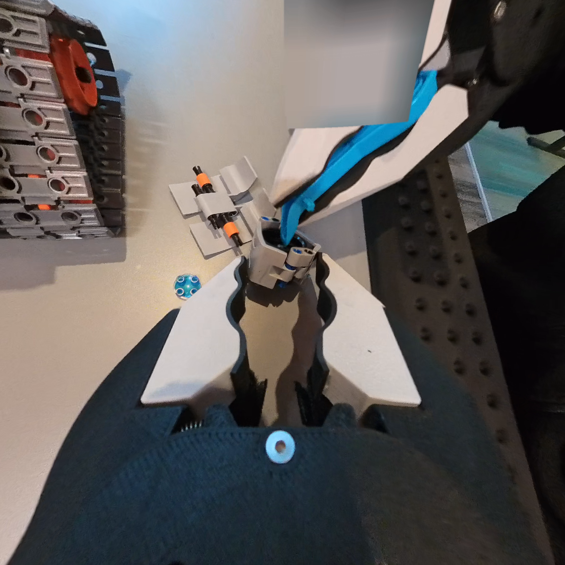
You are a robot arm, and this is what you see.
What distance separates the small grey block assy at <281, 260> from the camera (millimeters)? 123
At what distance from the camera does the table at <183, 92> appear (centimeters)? 18.8
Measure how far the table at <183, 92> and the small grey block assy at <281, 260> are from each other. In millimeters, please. 173
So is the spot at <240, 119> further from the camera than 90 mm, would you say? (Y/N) Y
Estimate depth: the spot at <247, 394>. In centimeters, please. 13.9
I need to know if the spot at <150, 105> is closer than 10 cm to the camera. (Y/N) N
